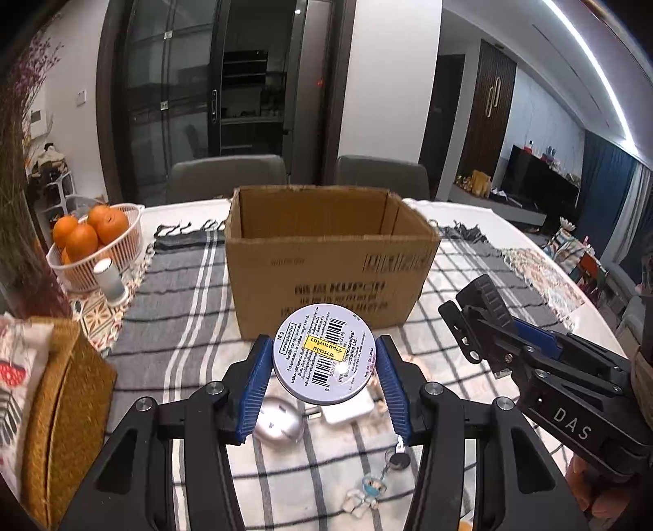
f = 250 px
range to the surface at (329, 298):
27.7 centimetres
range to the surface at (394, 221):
35.8 centimetres
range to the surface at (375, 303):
30.0 centimetres
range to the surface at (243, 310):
26.5 centimetres
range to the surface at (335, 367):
10.7 centimetres
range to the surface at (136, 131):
105.3 centimetres
